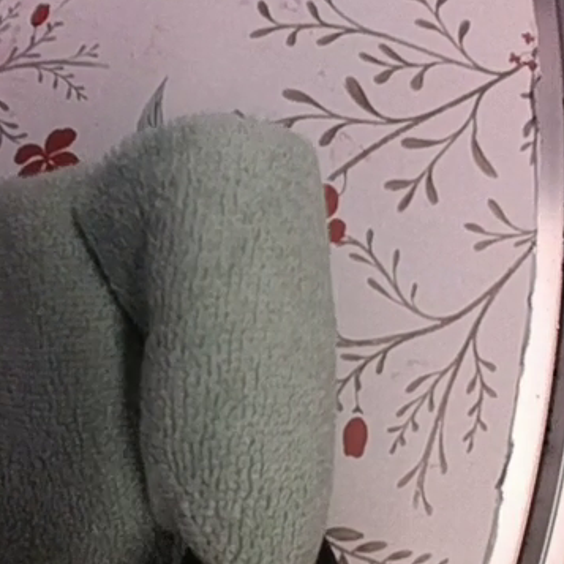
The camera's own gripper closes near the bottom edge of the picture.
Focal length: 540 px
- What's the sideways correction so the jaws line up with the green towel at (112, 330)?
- 0.028 m to the left
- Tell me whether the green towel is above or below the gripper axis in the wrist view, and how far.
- 0.035 m up
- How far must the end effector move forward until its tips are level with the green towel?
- about 0.025 m
